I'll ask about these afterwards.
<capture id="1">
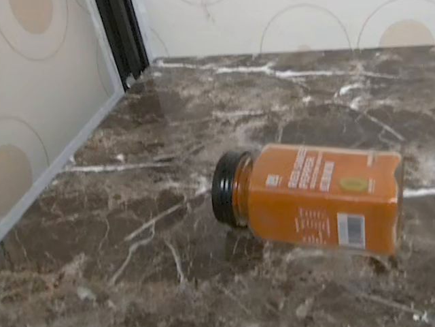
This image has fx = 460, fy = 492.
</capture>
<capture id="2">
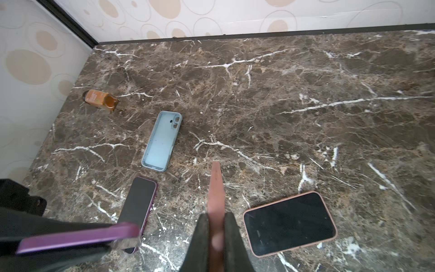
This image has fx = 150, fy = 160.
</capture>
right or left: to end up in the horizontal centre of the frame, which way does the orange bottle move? right
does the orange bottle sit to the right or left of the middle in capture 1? right
